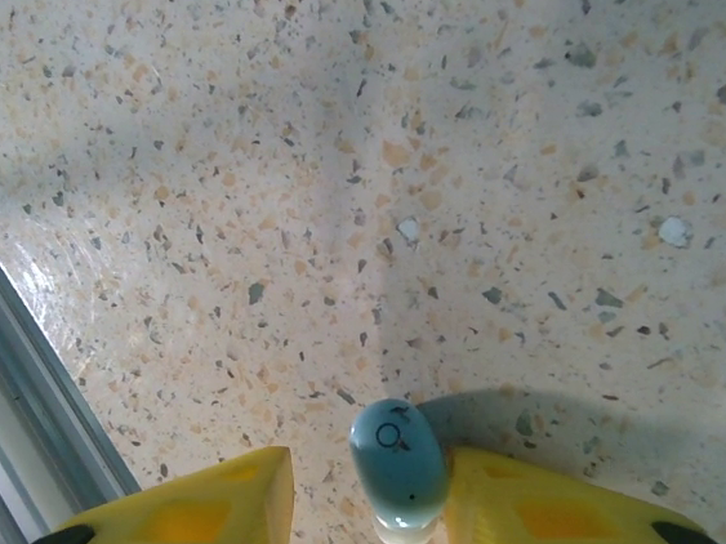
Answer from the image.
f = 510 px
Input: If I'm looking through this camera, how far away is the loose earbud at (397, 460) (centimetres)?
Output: Somewhere near 8.5cm.
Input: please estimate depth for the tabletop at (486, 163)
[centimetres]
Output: Roughly 8.5cm from the viewpoint.
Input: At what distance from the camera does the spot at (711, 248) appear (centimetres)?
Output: 7.3cm from the camera.
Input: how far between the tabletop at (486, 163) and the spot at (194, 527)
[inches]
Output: 2.9in
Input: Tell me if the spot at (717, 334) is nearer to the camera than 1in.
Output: no
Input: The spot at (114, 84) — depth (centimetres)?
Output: Roughly 11.7cm.
